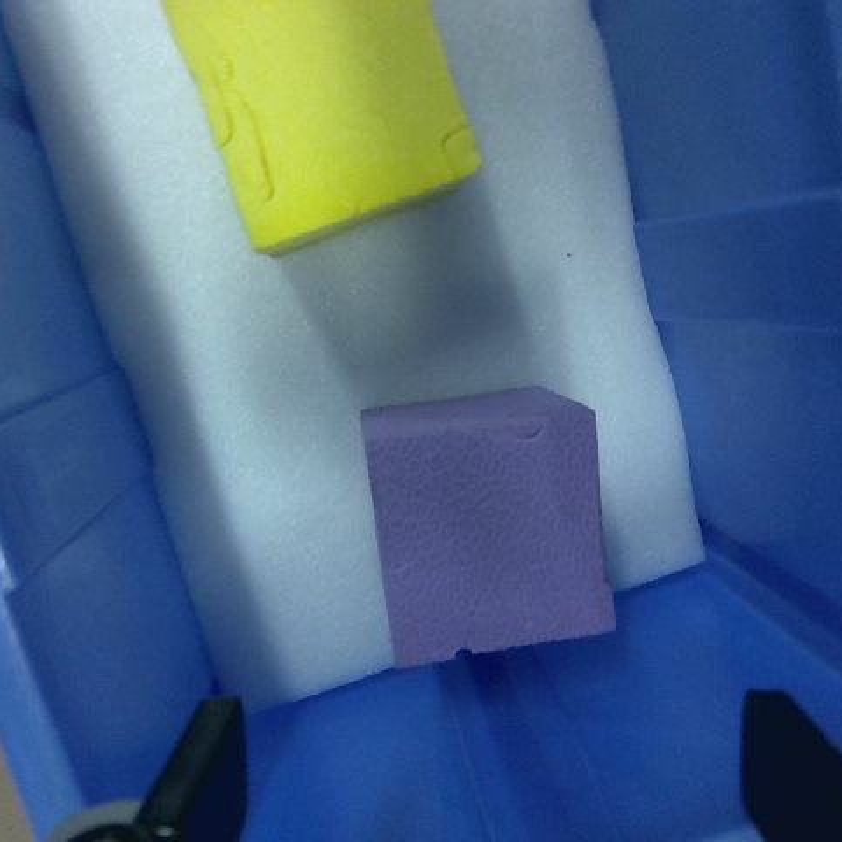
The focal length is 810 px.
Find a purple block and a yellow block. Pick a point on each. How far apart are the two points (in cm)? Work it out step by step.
Purple block: at (486, 528), depth ≈ 20.7 cm
Yellow block: at (325, 107), depth ≈ 19.0 cm
Offset across the image ≈ 10.8 cm
Depth offset = 20.7 − 19.0 = 1.7 cm
Total distance = √(offset across the image² + depth offset²) = √(10.8² + 1.7²) = 10.9 cm
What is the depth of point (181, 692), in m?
0.235
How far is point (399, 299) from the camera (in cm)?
25.5
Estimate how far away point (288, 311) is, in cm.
25.2
